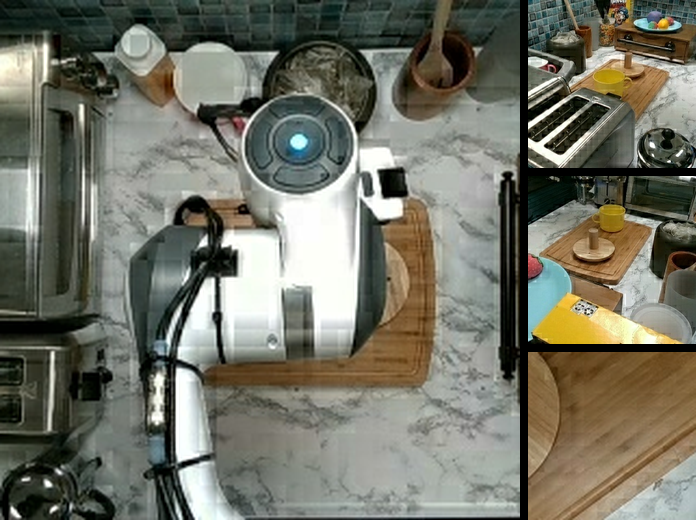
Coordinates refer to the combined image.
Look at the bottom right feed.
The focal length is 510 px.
**Question:** From the camera, how far is point 578,372 in centimeters? Round it. Answer in JSON.
**Answer:** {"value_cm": 43}

**Question:** From where this photo was taken, how far away is point 603,500 in centimeters? Round it. Answer in JSON.
**Answer:** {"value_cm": 43}

**Question:** How far off is point 622,367 from whoever took this picture in centimeters? Round it. Answer in JSON.
**Answer:** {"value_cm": 43}

**Question:** How far is point 685,374 from where the picture was taken in centimeters? Round it. Answer in JSON.
**Answer:** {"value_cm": 43}

**Question:** Could you estimate how far point 556,459 is from the camera in centimeters? Round it. Answer in JSON.
**Answer:** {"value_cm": 42}

**Question:** How far back from the lens is point 637,372 in centimeters? Round it. Answer in JSON.
**Answer:** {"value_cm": 43}

**Question:** What's the camera depth reading for point 571,502 in centimeters? Round it. Answer in JSON.
**Answer:** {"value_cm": 43}

